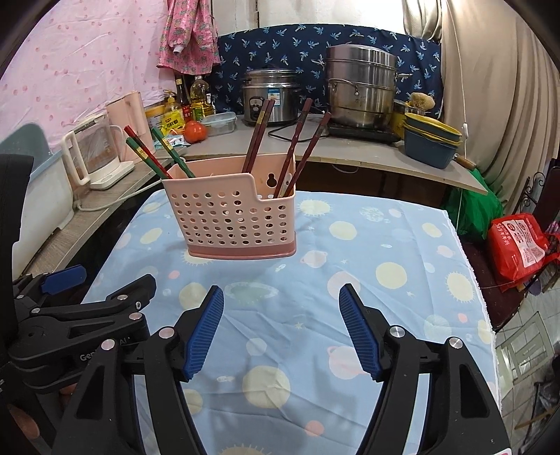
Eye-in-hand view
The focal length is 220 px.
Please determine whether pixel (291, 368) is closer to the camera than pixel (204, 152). Yes
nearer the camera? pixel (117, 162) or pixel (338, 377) Pixel (338, 377)
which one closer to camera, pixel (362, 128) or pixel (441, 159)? Pixel (441, 159)
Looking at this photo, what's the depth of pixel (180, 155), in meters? 0.645 m
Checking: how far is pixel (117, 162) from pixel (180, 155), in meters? 0.223 m
